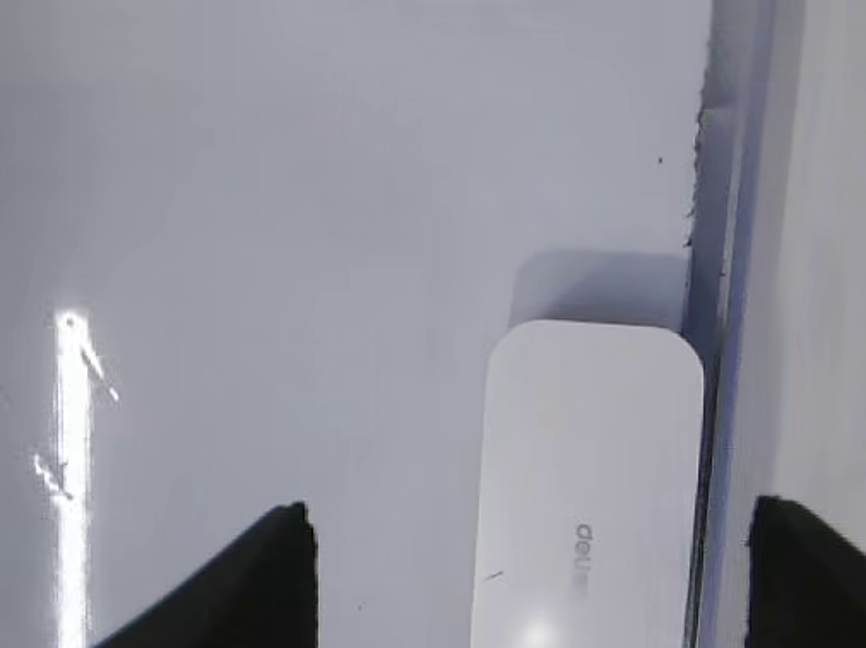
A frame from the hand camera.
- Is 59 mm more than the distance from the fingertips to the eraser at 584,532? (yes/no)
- No.
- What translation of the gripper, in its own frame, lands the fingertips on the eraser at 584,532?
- Right 17 mm, down 63 mm, forward 96 mm.
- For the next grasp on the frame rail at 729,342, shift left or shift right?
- Right.
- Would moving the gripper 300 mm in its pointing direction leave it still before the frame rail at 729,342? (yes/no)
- No.
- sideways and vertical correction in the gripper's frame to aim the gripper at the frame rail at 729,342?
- Right 64 mm, down 22 mm.
